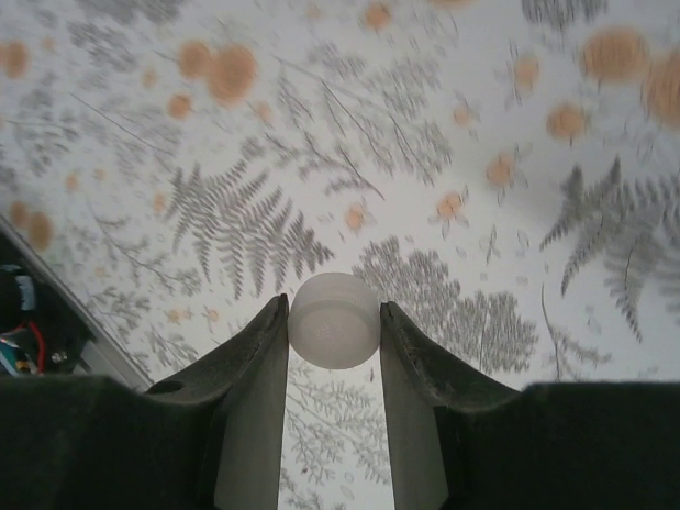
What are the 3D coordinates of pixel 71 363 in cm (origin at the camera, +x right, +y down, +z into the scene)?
(-25.6, 10.3, 40.9)

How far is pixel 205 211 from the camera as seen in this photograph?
1.129ft

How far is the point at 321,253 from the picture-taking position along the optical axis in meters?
0.302

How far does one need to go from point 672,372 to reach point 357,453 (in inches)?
7.51

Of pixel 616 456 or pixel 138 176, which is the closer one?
pixel 616 456

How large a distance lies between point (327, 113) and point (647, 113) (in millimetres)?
186

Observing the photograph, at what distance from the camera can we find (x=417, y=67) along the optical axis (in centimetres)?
27.1

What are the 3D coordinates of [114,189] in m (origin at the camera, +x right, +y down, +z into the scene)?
(-0.203, -0.059, 0.387)

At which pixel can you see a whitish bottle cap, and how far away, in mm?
(333, 319), 139 mm

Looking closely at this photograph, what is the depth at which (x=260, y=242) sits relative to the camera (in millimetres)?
323

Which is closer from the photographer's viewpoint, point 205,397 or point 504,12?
point 205,397

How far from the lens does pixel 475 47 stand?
0.842 feet

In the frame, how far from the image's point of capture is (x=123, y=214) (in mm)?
383

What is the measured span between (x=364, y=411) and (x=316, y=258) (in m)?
0.109

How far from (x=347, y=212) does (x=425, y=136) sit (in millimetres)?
70

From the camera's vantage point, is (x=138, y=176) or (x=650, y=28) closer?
(x=650, y=28)

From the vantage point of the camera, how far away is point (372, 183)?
0.936 ft

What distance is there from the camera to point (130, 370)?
0.385 meters
